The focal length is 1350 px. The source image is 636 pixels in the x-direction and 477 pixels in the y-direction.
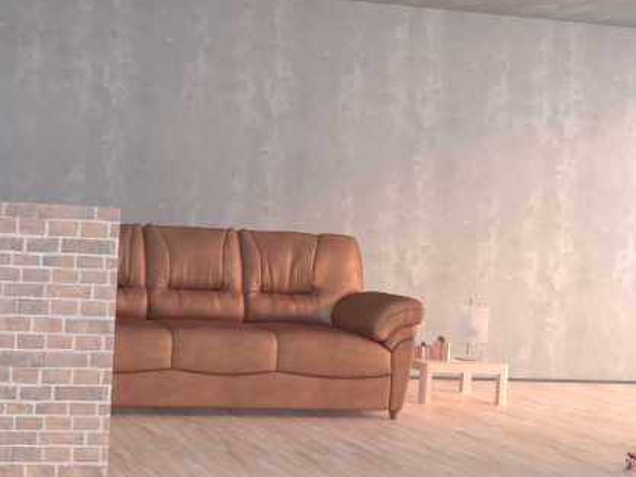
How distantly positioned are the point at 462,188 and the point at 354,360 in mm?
2448

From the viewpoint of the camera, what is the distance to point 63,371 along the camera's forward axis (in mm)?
4724

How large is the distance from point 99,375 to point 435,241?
185 inches

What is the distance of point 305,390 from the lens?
7053mm

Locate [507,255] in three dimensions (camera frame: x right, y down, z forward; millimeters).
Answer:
(1278, 117, 9342)

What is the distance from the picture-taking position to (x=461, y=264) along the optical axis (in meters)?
9.24

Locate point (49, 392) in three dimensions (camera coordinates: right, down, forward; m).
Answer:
(-0.95, 0.54, 4.71)

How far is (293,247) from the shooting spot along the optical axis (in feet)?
25.6

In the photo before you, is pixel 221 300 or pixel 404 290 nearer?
pixel 221 300

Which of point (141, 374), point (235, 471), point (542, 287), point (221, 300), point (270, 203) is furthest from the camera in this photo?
point (542, 287)

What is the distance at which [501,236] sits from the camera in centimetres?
932

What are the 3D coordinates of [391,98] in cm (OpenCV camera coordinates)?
(48, -92, 903)

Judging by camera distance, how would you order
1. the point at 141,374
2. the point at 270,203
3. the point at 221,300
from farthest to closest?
1. the point at 270,203
2. the point at 221,300
3. the point at 141,374

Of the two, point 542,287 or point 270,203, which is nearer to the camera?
point 270,203

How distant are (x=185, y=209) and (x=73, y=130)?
34.1 inches

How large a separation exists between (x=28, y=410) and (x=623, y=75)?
6.06 metres

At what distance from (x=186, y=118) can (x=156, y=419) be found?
8.23 ft

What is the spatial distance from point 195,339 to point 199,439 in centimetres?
76

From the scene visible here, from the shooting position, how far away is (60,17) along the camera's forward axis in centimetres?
829

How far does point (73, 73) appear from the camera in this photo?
8325 millimetres

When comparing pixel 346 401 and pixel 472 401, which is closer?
pixel 346 401

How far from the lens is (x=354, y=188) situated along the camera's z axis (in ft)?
29.4

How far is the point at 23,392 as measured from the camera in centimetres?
468
